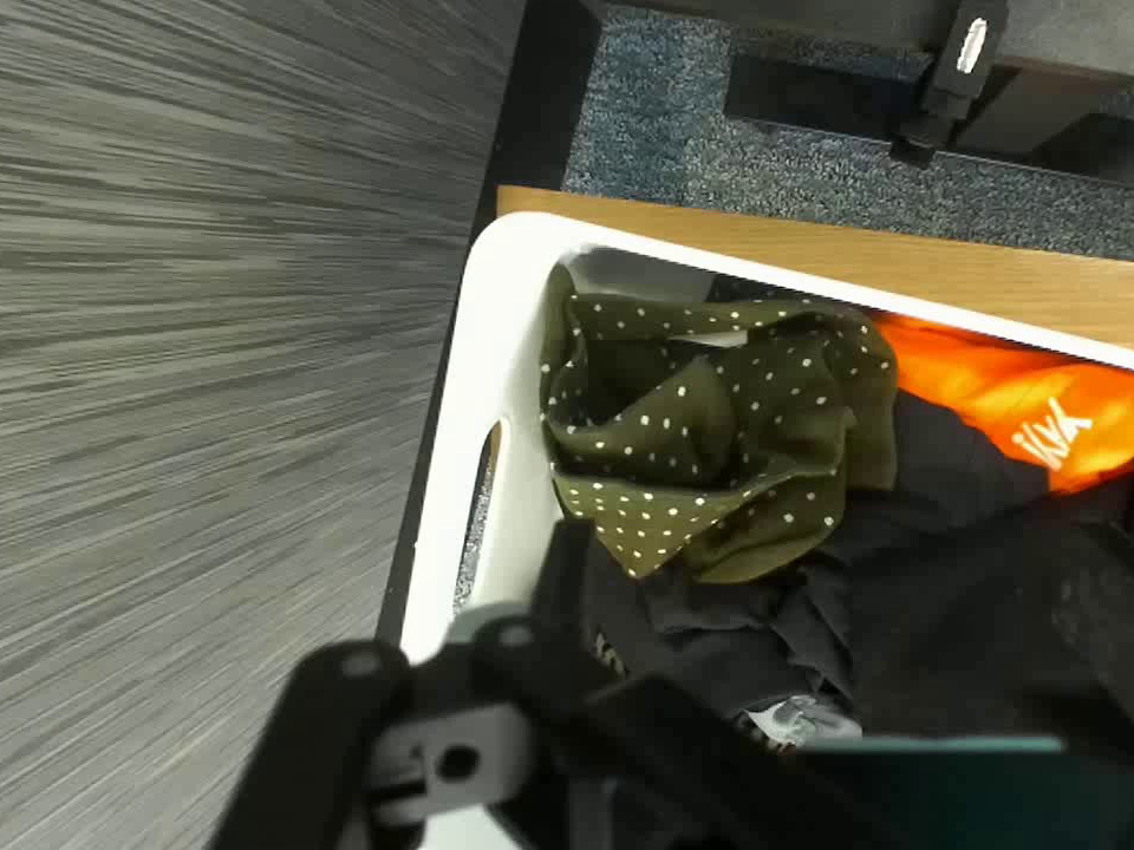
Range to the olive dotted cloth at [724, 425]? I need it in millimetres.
Close to 406 mm.

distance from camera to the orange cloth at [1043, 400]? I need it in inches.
Its depth is about 15.6 in.

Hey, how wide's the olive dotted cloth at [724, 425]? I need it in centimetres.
Close to 16.5 cm.

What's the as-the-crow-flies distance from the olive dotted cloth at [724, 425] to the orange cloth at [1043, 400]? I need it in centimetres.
About 14.6 cm.

